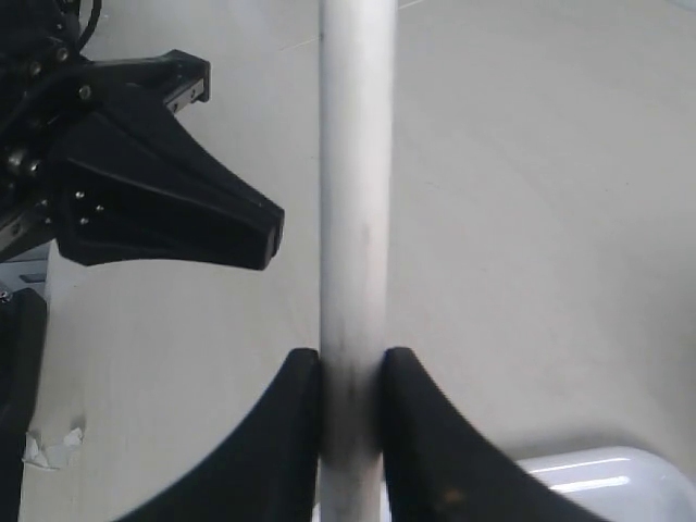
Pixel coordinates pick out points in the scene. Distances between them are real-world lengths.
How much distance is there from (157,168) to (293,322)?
0.755 feet

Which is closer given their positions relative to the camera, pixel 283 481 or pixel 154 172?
pixel 283 481

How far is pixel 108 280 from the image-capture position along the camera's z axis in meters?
0.458

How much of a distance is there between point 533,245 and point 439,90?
0.248 m

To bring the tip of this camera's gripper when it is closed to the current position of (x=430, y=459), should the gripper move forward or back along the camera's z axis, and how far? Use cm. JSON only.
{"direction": "back", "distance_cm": 4.6}

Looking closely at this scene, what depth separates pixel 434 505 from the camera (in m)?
0.063

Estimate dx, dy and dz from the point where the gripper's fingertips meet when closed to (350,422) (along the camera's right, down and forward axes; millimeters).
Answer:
(-1, 0, -20)

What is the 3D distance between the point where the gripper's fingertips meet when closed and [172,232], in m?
0.096

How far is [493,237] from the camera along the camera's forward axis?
412 millimetres

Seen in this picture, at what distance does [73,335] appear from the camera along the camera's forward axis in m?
0.418

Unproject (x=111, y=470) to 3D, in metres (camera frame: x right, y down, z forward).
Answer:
(-0.144, 0.142, 0.332)

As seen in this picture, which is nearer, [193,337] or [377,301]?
[377,301]

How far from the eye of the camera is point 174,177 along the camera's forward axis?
176 mm

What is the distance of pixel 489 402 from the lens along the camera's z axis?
318 millimetres

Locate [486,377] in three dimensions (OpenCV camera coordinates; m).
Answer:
(0.086, 0.085, 0.330)

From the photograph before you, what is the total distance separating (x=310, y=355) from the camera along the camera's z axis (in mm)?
111

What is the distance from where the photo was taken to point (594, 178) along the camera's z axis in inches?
17.20

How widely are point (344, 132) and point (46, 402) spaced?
37.6 centimetres

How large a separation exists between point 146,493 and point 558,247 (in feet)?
1.038

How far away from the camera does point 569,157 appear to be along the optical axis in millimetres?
462

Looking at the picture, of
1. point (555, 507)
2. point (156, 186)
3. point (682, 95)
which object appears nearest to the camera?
point (555, 507)

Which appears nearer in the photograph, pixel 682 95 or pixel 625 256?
pixel 625 256

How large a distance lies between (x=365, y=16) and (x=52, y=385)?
0.393 meters

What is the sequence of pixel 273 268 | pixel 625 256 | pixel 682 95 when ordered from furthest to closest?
pixel 682 95 > pixel 273 268 > pixel 625 256

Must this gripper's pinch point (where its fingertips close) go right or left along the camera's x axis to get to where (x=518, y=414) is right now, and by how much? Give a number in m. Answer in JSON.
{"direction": "right", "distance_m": 0.097}

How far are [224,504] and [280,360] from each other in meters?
0.311

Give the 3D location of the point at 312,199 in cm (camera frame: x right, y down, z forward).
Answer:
(-3.1, -3.7, 48.9)
